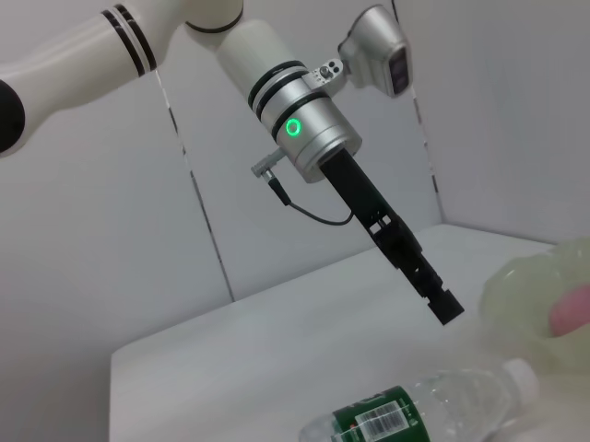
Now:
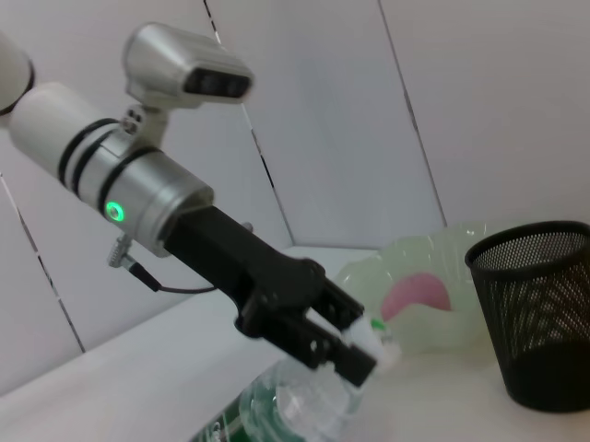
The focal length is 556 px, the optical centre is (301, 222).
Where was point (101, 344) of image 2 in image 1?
[249, 296]
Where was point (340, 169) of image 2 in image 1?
[511, 151]
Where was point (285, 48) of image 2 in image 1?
[467, 15]
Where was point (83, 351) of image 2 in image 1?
[232, 299]
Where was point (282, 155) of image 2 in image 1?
[445, 128]
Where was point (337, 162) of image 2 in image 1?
[509, 143]
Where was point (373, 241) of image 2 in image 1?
[538, 232]
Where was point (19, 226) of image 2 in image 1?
[189, 177]
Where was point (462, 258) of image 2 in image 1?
out of view
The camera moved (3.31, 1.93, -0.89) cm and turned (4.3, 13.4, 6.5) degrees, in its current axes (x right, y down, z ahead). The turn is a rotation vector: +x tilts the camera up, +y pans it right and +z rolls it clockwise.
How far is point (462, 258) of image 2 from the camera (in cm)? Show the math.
Same point in image 1: out of view, so can't triangulate
Estimated depth ≈ 61.1 cm
